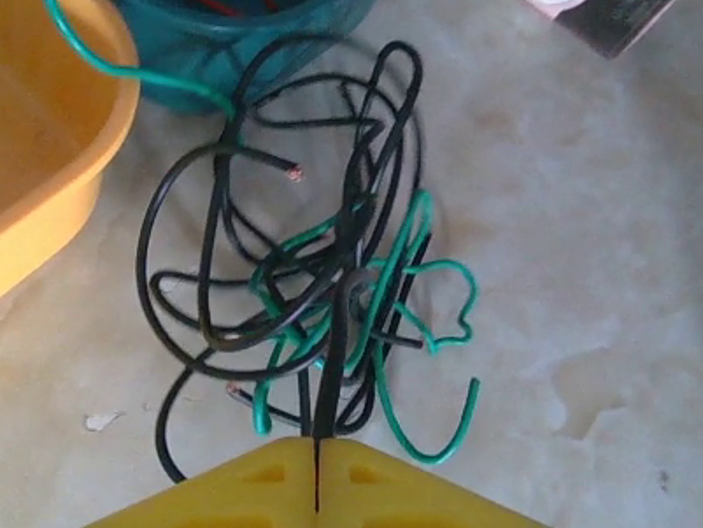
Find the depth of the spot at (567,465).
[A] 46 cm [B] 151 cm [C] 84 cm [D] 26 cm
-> [D] 26 cm
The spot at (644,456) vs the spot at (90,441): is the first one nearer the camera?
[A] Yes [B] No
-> [B] No
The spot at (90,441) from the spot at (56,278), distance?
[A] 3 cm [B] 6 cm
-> [B] 6 cm
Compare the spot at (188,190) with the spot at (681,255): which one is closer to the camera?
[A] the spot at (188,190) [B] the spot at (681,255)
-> [A] the spot at (188,190)
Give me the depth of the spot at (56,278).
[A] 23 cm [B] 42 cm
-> [A] 23 cm
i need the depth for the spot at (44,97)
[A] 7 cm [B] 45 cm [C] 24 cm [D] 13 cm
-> [C] 24 cm
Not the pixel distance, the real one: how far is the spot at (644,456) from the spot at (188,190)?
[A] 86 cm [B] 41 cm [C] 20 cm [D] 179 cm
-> [C] 20 cm
